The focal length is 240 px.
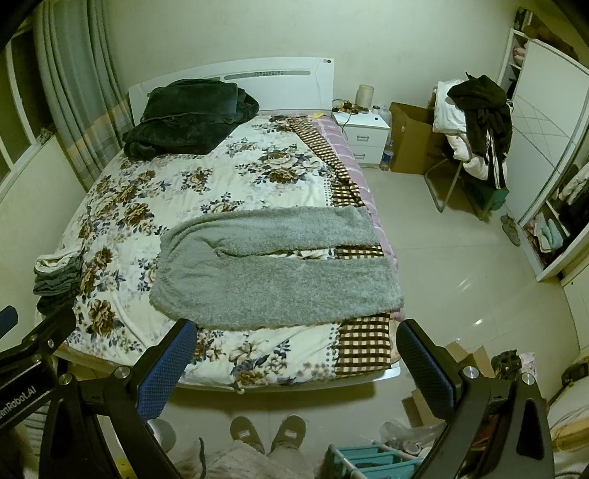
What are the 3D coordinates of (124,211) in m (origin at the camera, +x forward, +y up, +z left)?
(1.030, 0.161, 0.907)

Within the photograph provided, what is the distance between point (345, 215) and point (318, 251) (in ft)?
0.715

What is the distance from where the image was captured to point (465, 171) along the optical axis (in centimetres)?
146.1

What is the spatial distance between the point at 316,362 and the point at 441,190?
201.9 centimetres

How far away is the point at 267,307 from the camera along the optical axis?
75.9 cm

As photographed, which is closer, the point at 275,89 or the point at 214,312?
the point at 214,312

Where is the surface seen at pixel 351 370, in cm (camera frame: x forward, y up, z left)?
(66.4, -41.7, -18.3)

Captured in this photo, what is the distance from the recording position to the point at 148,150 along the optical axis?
4.211ft

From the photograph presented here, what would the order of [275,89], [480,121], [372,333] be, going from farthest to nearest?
1. [275,89]
2. [480,121]
3. [372,333]

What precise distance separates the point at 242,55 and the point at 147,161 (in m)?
1.130

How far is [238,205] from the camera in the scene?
3.455 ft

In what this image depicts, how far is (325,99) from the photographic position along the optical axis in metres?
1.775

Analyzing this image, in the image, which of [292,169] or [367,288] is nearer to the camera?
[367,288]

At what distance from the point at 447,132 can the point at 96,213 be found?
243.3 cm

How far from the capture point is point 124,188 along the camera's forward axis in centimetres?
114.7

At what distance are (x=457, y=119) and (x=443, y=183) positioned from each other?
0.833 meters

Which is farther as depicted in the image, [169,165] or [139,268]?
[169,165]

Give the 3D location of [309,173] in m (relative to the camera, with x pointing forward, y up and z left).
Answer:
(1.195, 0.344, -0.079)

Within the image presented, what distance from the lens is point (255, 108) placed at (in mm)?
1640

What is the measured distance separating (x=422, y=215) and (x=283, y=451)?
187.0cm

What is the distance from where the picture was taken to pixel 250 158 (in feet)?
4.216

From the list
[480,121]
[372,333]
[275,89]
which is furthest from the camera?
[275,89]

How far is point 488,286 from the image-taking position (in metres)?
1.340
